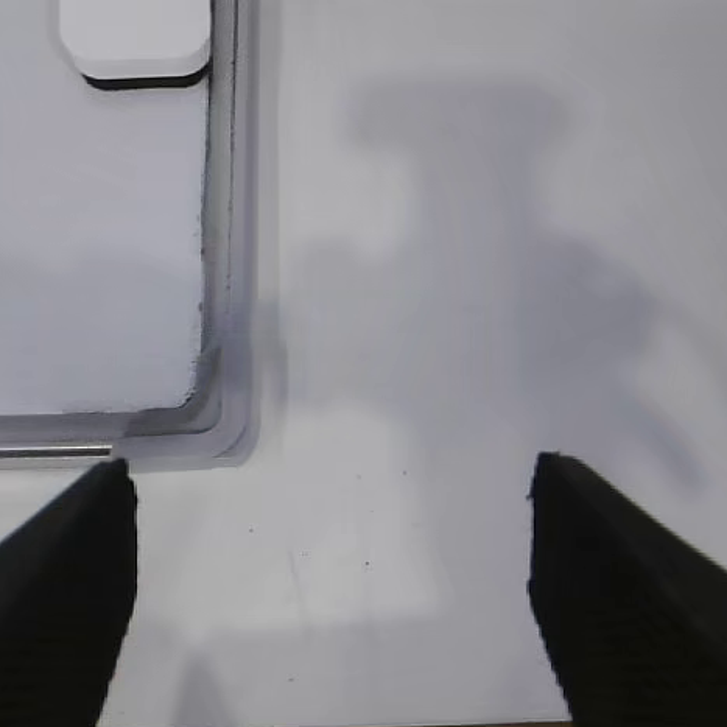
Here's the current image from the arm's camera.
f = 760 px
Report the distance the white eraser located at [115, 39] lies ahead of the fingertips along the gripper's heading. 25.3 cm.
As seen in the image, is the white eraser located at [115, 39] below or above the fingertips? Above.
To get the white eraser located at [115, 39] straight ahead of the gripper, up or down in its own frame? Up.
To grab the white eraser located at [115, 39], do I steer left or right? Left.
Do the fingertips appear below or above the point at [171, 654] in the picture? Above.
